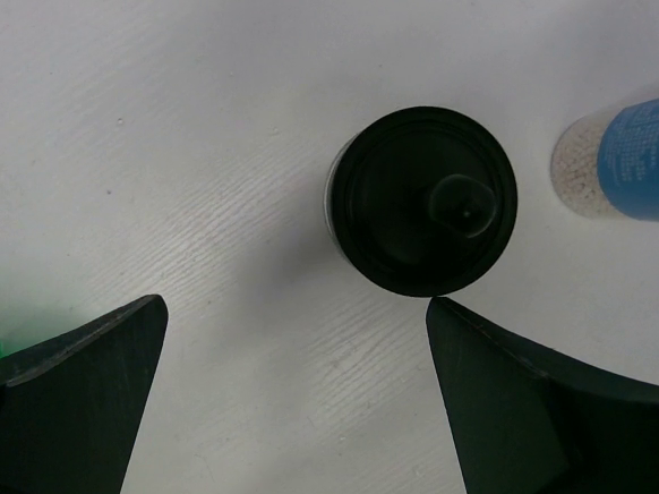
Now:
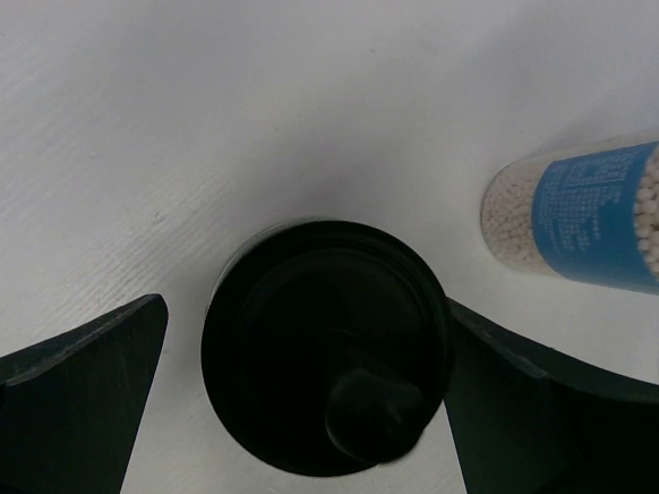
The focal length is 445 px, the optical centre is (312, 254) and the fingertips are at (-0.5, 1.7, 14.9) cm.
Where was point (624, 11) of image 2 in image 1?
out of view
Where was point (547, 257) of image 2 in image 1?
[607, 192]
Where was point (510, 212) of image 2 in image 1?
[579, 154]
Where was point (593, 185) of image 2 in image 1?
[657, 121]
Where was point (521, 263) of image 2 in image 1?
[583, 201]
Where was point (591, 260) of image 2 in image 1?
[646, 189]
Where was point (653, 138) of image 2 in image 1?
out of view
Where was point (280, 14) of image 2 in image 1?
out of view
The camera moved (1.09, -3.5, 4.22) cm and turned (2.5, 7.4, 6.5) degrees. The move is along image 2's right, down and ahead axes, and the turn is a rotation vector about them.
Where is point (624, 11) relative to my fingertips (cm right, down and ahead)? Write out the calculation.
Match in image 1: out of view, so can't triangulate
Estimated depth ≈ 22.6 cm
Right of the camera ≈ 16.1 cm
Down from the camera ≈ -12.5 cm
From the fingertips = (right, down, depth) - fingertips = (16.1, -12.5, 22.6) - (-0.5, 1.7, 14.9) = (16.6, -14.2, 7.7) cm
Would the fingertips close on that exact spot? no
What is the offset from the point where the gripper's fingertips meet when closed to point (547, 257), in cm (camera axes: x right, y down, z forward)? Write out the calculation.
Match in image 1: (607, 192)
Lens distortion: small
Without the rotation = (607, 192) rotated by (-2.5, -7.4, -6.5) degrees = (522, 188)
Shift in y = 188 - 257 = -69 px
Pixels from centre = 188 - 254 = -66 px
Depth = (focal length × move down - pixels from centre × move ahead) / shift = (445 × (-3.5) - (-66) × 4.22) / (-69) = (-1557.5 - (-278.52)) / (-69) = -1278.98 / (-69) = 18.5 cm
Right of the camera = (x - centre x) × depth / focal length = (547 - 312) × 18.5 / 445 = 9.8 cm
Down from the camera = (y - centre y) × depth / focal length = (257 - 254) × 18.5 / 445 = 0.1 cm
From the fingertips = (right, down, depth) - fingertips = (9.8, 0.1, 18.5) - (-0.5, 1.7, 14.9) = (10.3, -1.6, 3.6) cm
Would the fingertips close on that exact spot? no
